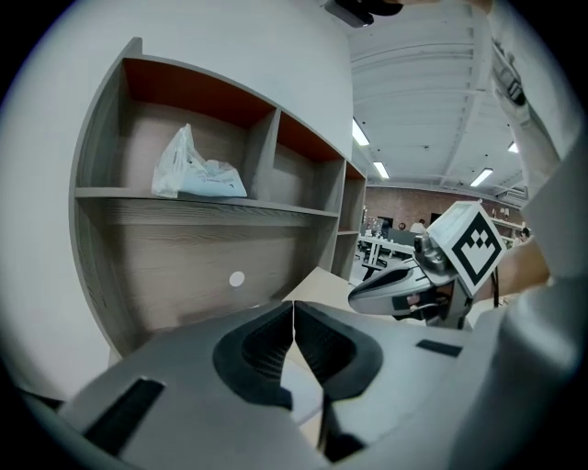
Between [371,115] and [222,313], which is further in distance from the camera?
[371,115]

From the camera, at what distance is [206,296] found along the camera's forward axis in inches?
12.75

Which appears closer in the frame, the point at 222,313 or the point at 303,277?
the point at 222,313

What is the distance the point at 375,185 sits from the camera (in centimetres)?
397.6

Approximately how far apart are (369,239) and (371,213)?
8.009ft

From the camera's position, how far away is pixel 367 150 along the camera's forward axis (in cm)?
265.9

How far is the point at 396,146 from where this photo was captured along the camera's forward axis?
2.158 m

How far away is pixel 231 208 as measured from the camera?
12.66 inches

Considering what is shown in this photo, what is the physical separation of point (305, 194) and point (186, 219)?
16.21 inches

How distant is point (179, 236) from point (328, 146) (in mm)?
507

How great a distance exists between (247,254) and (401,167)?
13.937 ft

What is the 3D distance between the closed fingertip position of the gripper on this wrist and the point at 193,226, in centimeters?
29.8

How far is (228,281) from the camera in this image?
365mm

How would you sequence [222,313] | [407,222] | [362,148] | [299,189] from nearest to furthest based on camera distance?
1. [222,313]
2. [299,189]
3. [362,148]
4. [407,222]

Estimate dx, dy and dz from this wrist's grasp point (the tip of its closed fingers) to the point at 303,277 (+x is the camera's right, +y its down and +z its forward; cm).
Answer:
(3.6, 14.4, 51.1)

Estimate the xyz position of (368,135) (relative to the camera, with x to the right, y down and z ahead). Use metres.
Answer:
(1.423, -1.901, 2.126)

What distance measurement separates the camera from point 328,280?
0.467 meters

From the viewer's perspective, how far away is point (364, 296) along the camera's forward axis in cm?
14.3

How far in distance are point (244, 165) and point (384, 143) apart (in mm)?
3206

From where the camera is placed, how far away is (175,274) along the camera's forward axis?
26.2 cm

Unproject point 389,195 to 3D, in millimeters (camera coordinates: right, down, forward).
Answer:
(2990, -1230, 3802)

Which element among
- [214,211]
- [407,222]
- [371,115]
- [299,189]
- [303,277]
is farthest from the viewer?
[407,222]

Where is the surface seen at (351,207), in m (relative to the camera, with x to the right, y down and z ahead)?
(0.313, -0.148, 0.721)

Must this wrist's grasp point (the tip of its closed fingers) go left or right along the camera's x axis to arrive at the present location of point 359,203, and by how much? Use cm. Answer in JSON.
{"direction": "right", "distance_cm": 34.2}

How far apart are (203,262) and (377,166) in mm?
3526

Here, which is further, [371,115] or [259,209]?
[371,115]

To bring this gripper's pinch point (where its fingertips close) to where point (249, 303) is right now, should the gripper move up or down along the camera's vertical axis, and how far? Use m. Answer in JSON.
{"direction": "down", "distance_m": 0.179}
